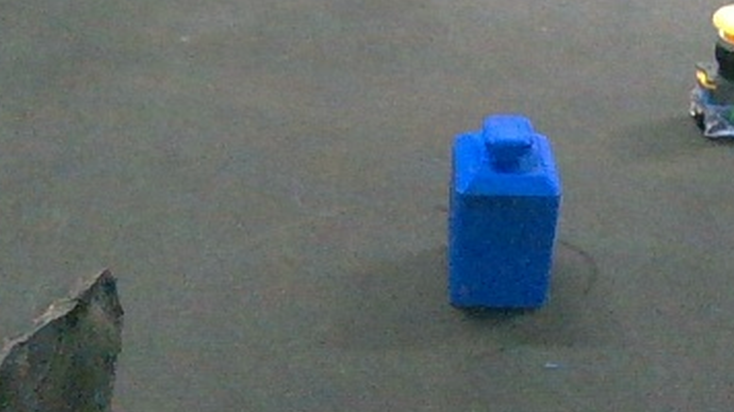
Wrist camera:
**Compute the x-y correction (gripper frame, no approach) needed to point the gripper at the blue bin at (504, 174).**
It's 4.5 cm to the right and 14.0 cm down in the gripper's frame.

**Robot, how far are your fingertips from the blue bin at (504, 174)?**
Around 27.0 cm to the blue bin at (504, 174).

